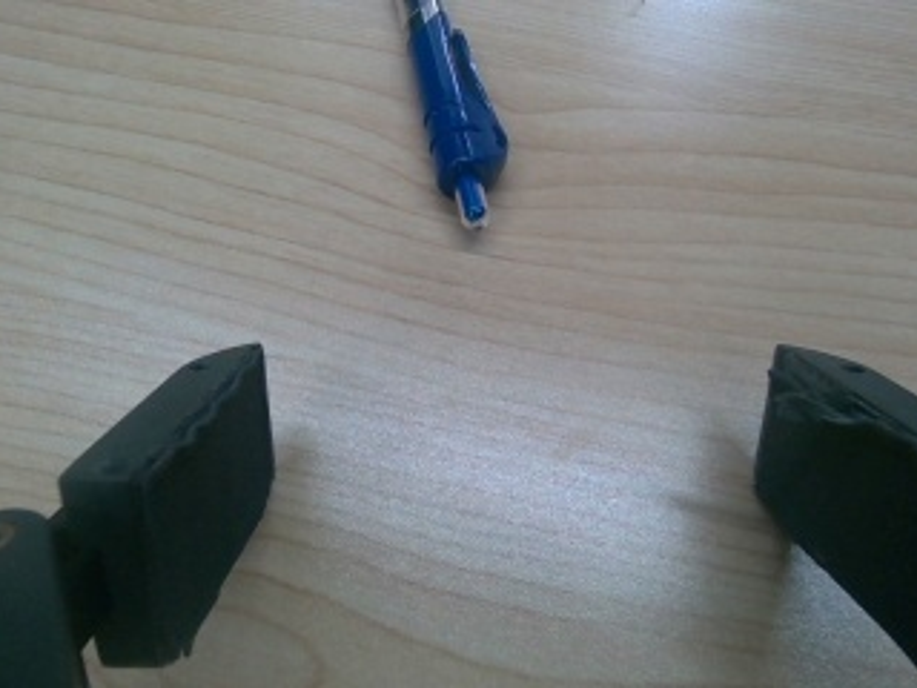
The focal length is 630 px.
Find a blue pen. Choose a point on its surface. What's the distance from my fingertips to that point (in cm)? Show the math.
Where the fingertips would meet: pixel (509, 379), depth ≈ 11.2 cm
Blue pen: pixel (468, 139), depth ≈ 12.7 cm
Ahead = object depth − fingertip depth = 12.7 − 11.2 = 1.5 cm
Right of the fingertips ≈ -0.7 cm
Down from the fingertips ≈ -4.8 cm
Distance = √(ahead² + right² + down²) = √(1.5² + (-0.7)² + (-4.8)²) = 5.1 cm
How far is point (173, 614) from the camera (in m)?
0.064
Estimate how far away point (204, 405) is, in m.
0.072
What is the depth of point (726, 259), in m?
0.124
